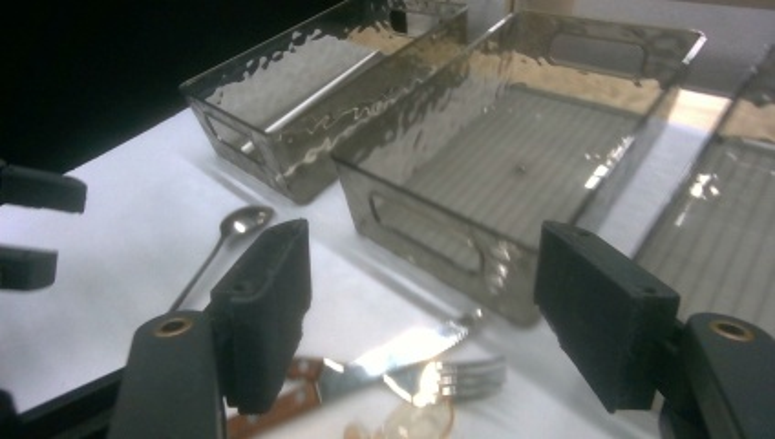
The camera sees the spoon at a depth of 0.331 m.
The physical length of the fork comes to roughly 0.064 m.
